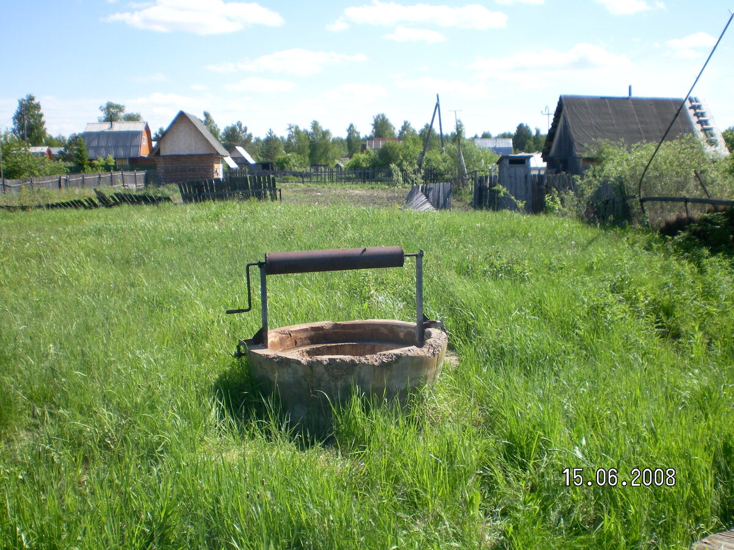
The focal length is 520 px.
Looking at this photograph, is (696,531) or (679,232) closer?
(696,531)

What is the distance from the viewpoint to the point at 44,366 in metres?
3.73

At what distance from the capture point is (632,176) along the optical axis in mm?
11984

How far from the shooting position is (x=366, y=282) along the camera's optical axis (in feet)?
19.9

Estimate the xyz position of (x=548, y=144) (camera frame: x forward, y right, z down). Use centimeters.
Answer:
(2598, 903, -645)

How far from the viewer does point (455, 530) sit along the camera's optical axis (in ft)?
7.48

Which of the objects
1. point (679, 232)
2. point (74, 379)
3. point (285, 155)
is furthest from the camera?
point (285, 155)

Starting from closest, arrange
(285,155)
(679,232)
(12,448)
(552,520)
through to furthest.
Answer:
(552,520)
(12,448)
(679,232)
(285,155)

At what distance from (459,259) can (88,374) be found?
16.1ft

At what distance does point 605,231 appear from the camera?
10633 mm

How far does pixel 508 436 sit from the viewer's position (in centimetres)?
299

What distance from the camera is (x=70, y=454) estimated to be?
2.83 metres

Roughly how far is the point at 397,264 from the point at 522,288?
277cm

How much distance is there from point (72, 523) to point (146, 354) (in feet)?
5.97

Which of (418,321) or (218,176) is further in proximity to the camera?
(218,176)

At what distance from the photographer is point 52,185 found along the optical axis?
99.7ft

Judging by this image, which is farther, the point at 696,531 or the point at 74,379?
the point at 74,379

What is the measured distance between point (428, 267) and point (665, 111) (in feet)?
79.3

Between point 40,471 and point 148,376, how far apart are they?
1.09 meters

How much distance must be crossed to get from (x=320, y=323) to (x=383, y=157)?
169ft

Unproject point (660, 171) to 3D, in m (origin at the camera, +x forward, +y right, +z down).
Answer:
(11.50, 6.44, -2.26)

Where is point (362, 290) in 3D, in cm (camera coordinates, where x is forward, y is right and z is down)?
(582, -5, 17)

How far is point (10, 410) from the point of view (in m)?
3.27
